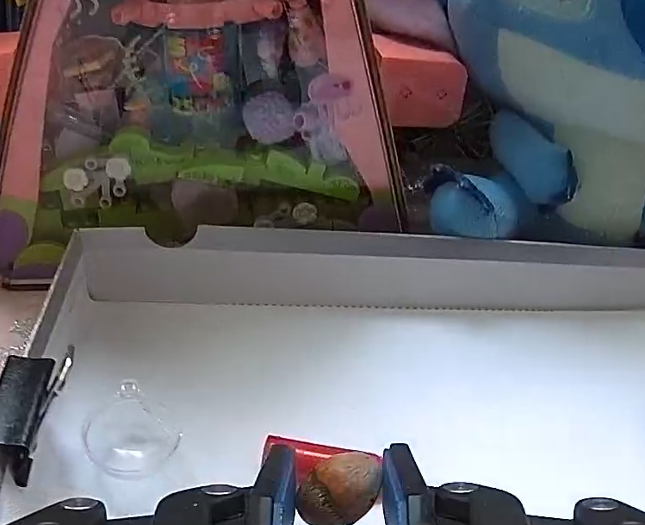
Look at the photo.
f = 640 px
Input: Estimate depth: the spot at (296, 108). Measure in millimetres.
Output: Approx. 242 millimetres
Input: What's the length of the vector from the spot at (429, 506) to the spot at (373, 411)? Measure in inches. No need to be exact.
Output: Approx. 5 inches
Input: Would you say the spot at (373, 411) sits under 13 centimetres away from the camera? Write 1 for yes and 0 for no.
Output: 0
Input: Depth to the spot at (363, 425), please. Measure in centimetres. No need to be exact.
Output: Approx. 21 centimetres
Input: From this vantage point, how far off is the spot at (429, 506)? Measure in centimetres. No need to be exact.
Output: Approx. 10 centimetres
